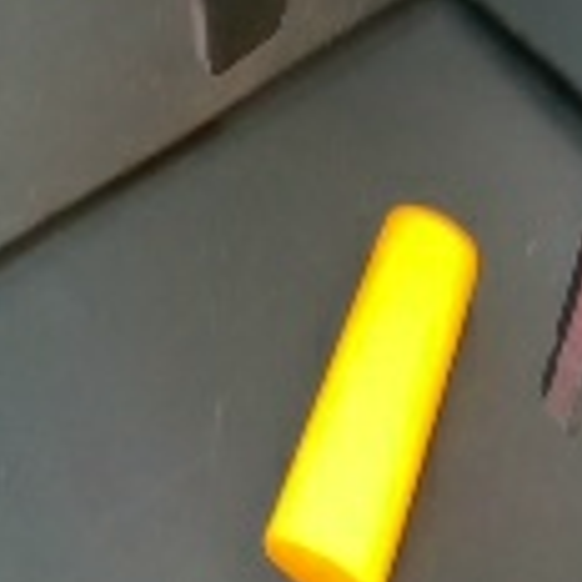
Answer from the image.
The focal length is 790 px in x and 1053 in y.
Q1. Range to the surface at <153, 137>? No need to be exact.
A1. That's 31 cm.

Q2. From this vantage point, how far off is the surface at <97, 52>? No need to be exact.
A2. 30 cm from the camera.

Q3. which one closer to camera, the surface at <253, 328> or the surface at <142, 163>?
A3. The surface at <253, 328> is nearer.

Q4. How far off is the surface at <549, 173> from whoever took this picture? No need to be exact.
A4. About 30 cm.

